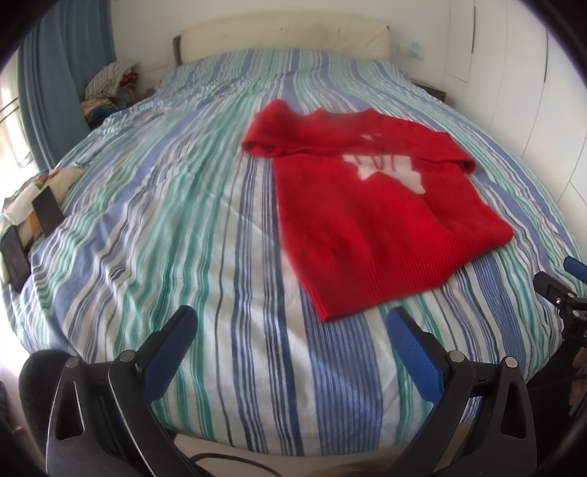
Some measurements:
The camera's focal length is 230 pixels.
Say the depth of point x=473, y=331. (Unit: inches) Answer in JSON.
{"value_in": 6.1}
How far is point x=247, y=143 from me, looking through this camera, in inches? Answer in JSON.
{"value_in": 14.4}
Find the depth of point x=252, y=137. (Unit: inches) Answer in JSON.
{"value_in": 14.0}
So is point x=228, y=71 further from the camera than 20 inches, would you say? Answer in JSON.
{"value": true}
Distance from camera to point x=364, y=321: does it exceed 5 inches? Answer in JSON.
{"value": true}
Along the viewing direction, how far away is point x=318, y=97, in inches? Answer in JSON.
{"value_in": 24.3}
What distance separates point x=349, y=426 from the camera, in inches? Answer in JSON.
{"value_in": 5.0}
